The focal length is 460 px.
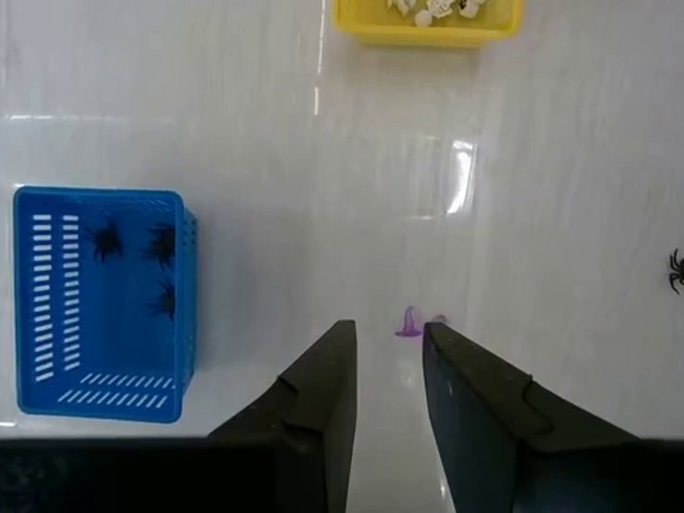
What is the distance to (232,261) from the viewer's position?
0.350 m

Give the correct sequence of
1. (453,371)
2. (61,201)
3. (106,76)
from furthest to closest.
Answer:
1. (106,76)
2. (61,201)
3. (453,371)

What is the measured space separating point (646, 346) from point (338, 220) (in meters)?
0.246

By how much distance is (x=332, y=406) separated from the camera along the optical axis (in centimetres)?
6.6

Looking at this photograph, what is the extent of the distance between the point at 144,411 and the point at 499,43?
35.2 centimetres

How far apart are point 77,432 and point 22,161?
21.8 cm

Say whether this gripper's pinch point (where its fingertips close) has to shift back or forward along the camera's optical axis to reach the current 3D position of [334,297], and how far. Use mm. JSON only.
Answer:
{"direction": "forward", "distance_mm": 237}

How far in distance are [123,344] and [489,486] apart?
13.67 inches

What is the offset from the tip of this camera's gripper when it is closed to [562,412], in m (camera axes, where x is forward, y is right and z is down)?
(-0.046, 0.019, 0.002)

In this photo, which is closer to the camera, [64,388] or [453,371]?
[453,371]

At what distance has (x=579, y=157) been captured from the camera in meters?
0.326

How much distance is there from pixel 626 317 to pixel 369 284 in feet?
0.622

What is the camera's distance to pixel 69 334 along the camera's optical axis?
1.131 feet

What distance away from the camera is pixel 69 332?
0.345m

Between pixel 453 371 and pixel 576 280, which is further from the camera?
pixel 576 280

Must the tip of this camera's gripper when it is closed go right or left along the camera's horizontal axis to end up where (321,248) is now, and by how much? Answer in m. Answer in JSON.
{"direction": "left", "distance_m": 0.027}

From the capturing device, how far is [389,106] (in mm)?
333

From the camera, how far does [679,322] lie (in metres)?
0.330

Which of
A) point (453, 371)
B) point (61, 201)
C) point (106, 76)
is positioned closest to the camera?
point (453, 371)

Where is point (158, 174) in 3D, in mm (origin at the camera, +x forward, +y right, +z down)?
(349, -138, -62)

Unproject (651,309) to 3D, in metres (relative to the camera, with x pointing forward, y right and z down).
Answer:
(0.331, 0.227, 0.039)

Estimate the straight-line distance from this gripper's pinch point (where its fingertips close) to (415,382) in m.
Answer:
0.253

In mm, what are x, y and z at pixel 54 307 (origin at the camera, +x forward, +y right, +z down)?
(331, -206, 36)

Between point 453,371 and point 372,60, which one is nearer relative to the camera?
point 453,371

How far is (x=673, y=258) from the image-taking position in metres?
0.326

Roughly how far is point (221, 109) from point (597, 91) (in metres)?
0.270

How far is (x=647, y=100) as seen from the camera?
0.319 meters
